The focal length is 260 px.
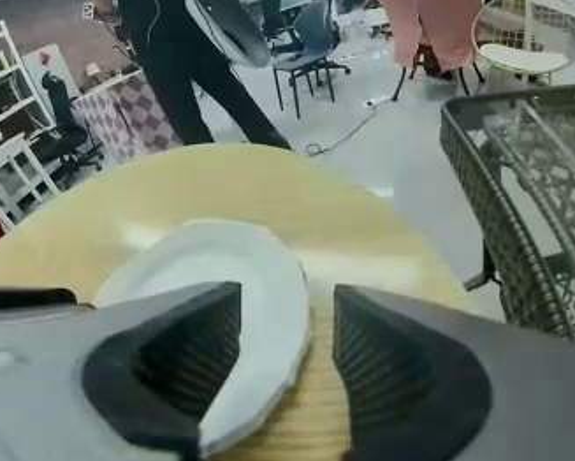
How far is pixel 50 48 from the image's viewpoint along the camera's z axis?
2.01 metres

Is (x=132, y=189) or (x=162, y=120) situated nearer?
(x=132, y=189)

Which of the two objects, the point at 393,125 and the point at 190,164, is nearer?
the point at 190,164

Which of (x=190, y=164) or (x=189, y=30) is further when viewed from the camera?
(x=189, y=30)

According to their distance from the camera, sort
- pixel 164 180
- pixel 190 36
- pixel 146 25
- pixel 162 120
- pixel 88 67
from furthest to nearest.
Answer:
1. pixel 88 67
2. pixel 162 120
3. pixel 190 36
4. pixel 146 25
5. pixel 164 180

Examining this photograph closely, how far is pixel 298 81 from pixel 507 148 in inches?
106.64

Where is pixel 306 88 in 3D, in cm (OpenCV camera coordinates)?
(19.9, -138.1, 233.8)

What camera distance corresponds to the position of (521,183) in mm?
229

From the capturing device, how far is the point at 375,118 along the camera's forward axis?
161.3 cm

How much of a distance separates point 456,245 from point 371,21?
4.48 metres

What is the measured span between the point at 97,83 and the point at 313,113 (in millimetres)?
3739

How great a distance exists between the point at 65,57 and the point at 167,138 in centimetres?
347.5

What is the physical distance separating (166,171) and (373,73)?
2561 mm

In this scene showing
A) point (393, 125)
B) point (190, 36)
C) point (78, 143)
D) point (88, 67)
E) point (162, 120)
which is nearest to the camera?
point (190, 36)

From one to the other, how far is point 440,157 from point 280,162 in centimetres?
126.0

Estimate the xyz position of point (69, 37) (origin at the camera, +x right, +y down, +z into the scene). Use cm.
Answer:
(-333.6, -261.5, 253.4)

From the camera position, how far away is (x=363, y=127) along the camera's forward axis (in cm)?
158.6

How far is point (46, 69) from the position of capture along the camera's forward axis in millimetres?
2059

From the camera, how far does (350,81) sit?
2.17 m

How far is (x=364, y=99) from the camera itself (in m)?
1.85

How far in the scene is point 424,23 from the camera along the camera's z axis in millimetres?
1077

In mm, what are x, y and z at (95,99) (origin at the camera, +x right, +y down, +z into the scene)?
(-992, -607, 1049)

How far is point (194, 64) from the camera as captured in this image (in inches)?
36.35
